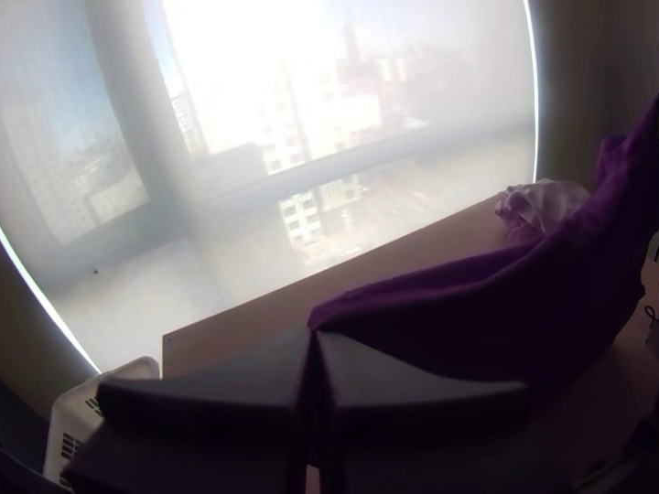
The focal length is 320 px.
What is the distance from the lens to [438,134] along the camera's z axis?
0.918m

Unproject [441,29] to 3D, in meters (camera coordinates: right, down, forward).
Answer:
(0.351, -0.662, 0.753)

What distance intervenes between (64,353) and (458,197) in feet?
4.902

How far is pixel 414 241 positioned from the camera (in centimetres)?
82.5

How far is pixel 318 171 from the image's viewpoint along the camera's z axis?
2.737ft

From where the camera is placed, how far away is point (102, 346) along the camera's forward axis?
2.617ft

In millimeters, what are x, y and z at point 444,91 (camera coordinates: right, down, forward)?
(364, -484, 857)

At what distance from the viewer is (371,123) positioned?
82.8cm

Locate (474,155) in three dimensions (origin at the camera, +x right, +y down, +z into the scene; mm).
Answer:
(517, -323, 1006)

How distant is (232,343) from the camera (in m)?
0.642

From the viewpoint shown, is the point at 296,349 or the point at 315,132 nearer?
the point at 296,349

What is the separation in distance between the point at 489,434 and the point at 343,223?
90.2 centimetres

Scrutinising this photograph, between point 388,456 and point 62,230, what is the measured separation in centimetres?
92.2

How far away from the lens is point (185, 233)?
0.764 m

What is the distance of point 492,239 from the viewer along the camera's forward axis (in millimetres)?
758

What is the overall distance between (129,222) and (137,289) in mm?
203

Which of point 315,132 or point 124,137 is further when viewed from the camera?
point 315,132

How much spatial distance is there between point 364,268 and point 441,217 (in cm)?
45.4

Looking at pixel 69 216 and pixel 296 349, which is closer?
pixel 296 349

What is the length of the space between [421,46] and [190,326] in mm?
999

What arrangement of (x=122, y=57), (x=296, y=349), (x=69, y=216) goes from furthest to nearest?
(x=69, y=216)
(x=122, y=57)
(x=296, y=349)

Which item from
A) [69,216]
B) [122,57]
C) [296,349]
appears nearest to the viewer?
[296,349]

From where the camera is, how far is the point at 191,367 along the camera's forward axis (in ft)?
1.954
